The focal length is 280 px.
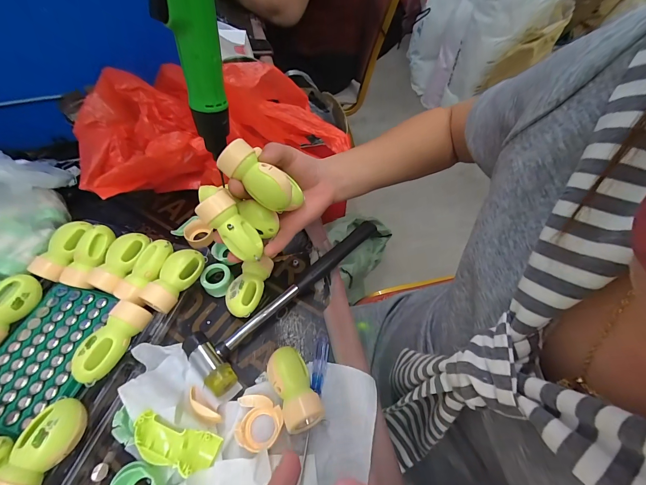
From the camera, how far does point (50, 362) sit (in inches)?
10.12

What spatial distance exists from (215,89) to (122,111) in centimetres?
20.4

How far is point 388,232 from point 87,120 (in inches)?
34.58

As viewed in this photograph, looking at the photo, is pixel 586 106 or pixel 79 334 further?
pixel 79 334

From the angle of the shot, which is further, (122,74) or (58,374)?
(122,74)

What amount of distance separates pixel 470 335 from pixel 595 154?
0.151 m

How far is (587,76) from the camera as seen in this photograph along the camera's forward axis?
0.545 feet

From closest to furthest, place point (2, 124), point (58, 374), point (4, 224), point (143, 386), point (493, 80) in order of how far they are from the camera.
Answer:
point (143, 386) < point (58, 374) < point (4, 224) < point (2, 124) < point (493, 80)

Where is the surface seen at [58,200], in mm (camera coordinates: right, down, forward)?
(-345, -54, 369)

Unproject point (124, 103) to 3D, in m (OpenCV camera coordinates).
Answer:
(-0.248, -0.174, 0.354)

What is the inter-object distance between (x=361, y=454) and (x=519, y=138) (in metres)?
0.271

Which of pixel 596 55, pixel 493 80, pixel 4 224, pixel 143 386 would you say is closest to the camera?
pixel 596 55

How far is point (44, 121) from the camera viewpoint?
1.453ft

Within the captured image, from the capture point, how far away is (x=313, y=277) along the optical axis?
0.320 meters

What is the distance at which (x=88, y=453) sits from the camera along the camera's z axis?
0.230 m

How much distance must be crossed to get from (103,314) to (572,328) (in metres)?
0.389

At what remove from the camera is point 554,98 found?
0.179 metres

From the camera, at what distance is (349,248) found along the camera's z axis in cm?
34.6

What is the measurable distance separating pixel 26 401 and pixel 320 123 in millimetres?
437

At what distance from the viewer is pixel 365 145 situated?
0.347 metres

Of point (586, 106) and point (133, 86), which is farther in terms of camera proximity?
point (133, 86)

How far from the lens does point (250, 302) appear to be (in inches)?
11.50

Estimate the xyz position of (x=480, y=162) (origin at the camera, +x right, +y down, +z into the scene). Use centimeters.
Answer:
(16.1, -8.1, 28.9)
